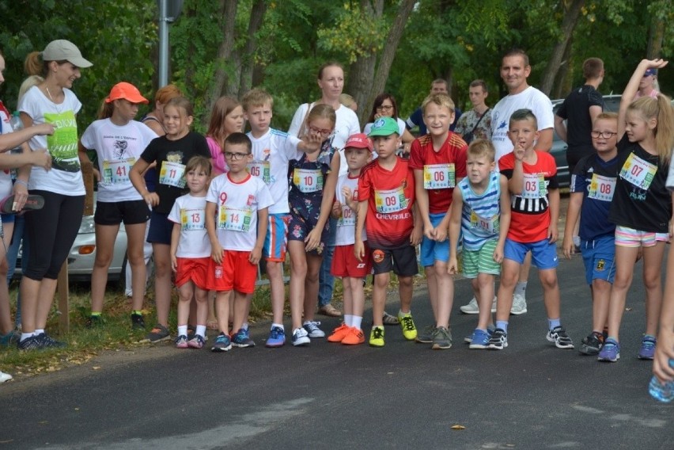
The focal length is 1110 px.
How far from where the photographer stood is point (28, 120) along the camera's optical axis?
8195mm

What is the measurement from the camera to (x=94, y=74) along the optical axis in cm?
1241

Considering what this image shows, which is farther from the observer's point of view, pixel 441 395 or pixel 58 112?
pixel 58 112

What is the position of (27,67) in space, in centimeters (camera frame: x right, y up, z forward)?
(-241, 122, 865)

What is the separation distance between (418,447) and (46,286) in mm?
3731

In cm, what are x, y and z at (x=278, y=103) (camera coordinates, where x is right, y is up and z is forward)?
(-155, 324, 2966)

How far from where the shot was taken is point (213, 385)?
23.5 ft

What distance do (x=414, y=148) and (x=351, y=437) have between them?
3.27 meters

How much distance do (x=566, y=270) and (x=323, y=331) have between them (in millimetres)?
4423

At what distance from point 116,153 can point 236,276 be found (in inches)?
59.3

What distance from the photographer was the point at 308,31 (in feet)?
73.3

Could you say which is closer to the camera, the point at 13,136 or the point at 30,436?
the point at 30,436

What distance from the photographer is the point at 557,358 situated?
793cm

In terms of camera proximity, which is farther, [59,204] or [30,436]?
[59,204]

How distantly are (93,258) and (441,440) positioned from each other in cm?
674

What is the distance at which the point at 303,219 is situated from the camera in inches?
348

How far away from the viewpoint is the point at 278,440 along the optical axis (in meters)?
5.77

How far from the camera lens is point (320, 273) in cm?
1010

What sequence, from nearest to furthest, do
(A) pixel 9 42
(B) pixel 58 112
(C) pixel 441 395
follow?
(C) pixel 441 395, (B) pixel 58 112, (A) pixel 9 42

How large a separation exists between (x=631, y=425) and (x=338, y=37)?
13.0 meters

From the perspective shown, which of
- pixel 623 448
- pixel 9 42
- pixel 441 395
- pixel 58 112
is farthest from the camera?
pixel 9 42

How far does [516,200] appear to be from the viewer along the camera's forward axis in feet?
27.6

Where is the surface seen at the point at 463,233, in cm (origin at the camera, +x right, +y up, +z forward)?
(99, -6, 870)
